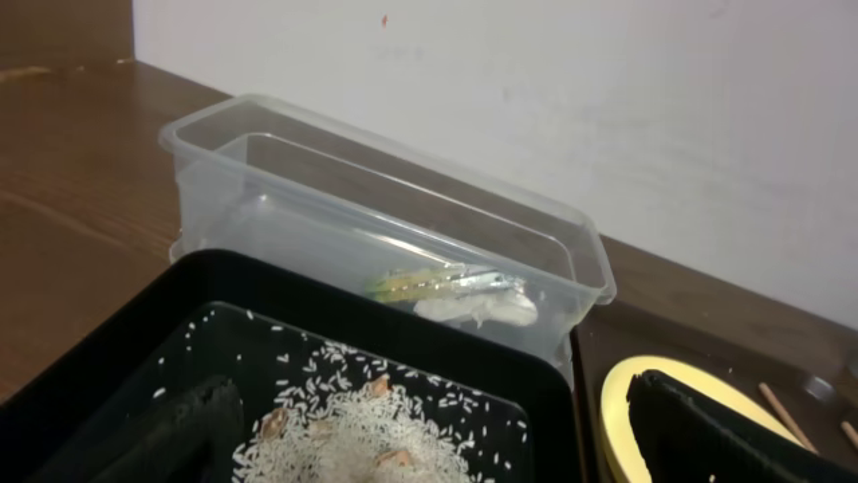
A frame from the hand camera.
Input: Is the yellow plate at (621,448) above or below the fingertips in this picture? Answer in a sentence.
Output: In the picture, the yellow plate at (621,448) is below the fingertips.
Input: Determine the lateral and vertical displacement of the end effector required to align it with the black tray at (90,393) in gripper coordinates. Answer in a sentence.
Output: Aligning the claw with the black tray at (90,393) in gripper coordinates takes 16.9cm left and 8.9cm down.
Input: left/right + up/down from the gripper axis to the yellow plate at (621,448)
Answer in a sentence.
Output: For the TCP to aim directly at the yellow plate, the required in-plane correction is 13.1cm right and 18.6cm down.
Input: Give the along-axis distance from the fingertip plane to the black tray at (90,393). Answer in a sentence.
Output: Along the gripper's pointing direction, the black tray lies ahead of the fingertips by 8.8cm.
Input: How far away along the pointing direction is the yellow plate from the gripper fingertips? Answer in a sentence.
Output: Looking down the gripper's axis, the fingertips are behind the yellow plate by 13.4cm.
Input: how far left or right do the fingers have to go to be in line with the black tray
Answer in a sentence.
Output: To be in line with the black tray, the fingertips should slide 16.9cm left.
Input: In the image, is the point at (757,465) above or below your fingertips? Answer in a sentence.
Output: In the image, the point at (757,465) is below the fingertips.
